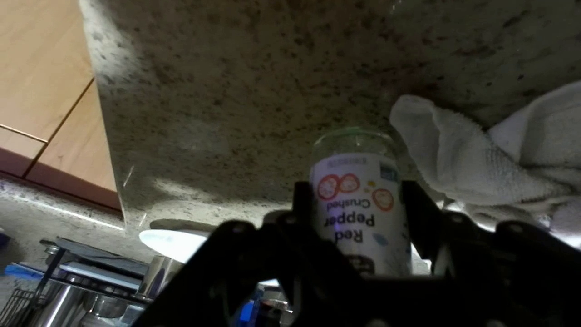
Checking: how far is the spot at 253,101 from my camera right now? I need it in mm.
177 mm
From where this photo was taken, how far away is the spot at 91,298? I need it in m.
0.853 m
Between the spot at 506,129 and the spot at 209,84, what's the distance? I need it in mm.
142 mm
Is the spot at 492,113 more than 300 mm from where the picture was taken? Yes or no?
No
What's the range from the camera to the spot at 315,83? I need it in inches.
6.1 in
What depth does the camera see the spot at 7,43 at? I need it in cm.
62.6 cm
